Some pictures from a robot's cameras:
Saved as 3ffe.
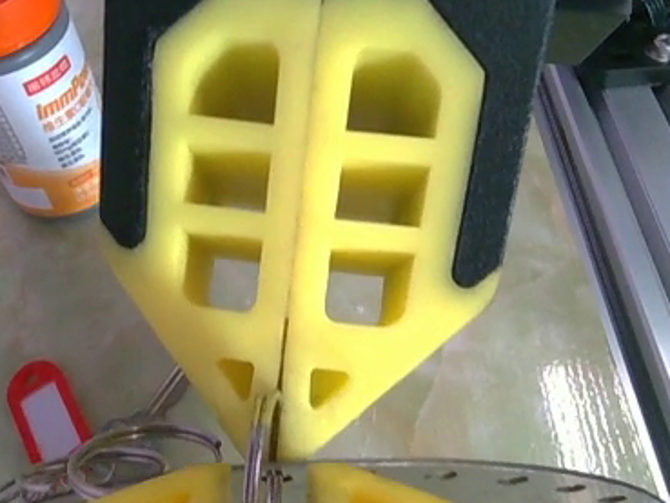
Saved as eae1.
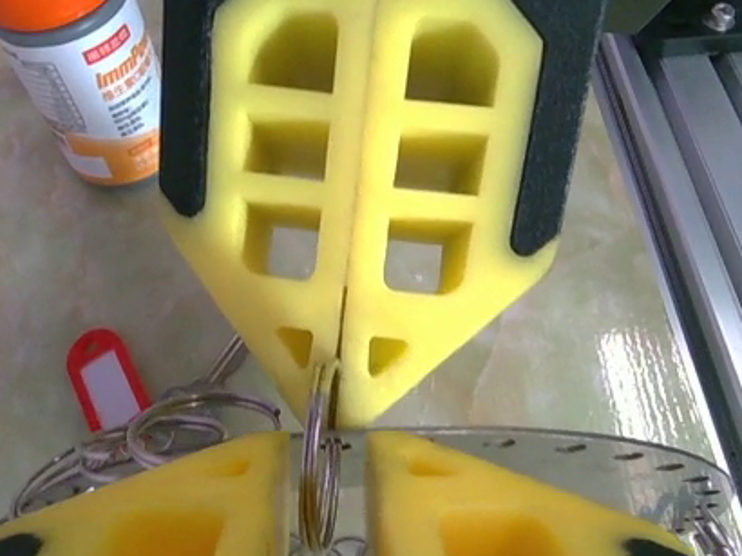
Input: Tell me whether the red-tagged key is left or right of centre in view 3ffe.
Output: left
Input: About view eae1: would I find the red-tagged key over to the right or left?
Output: left
